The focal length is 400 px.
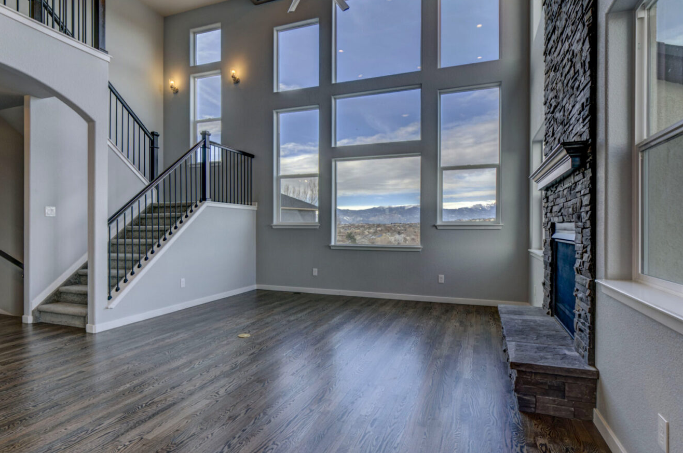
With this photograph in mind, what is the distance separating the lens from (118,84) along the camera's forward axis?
6619mm

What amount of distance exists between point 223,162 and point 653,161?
5.87 meters

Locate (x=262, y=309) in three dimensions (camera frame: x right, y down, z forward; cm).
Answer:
(-105, 110, 521)

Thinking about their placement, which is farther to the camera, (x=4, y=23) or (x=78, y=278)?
(x=78, y=278)

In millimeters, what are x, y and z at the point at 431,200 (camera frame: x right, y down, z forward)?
(1282, -373, 5901)

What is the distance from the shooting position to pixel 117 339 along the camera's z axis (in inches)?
148

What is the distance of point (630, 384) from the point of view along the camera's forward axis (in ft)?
6.20

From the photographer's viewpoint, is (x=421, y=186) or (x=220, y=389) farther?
(x=421, y=186)

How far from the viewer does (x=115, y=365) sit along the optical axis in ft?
10.1

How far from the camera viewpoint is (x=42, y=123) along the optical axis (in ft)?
14.7

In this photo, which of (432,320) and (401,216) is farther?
(401,216)

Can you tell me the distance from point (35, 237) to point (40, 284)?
56 centimetres

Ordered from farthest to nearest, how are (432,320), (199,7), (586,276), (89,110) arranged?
1. (199,7)
2. (432,320)
3. (89,110)
4. (586,276)

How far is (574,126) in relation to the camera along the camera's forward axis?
2784 mm

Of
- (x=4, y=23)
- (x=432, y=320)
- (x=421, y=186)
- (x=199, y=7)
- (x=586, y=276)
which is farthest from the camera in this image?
(x=199, y=7)

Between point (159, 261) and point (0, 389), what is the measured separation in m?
2.33

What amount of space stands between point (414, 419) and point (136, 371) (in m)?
2.06

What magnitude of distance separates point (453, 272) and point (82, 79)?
16.6 ft

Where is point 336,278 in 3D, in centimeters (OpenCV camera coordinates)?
(-9, 84, 638)

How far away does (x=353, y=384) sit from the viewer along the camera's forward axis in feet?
9.23

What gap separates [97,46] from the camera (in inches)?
163

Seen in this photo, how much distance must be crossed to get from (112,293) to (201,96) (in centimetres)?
451

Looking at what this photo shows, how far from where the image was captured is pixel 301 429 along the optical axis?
7.10 ft
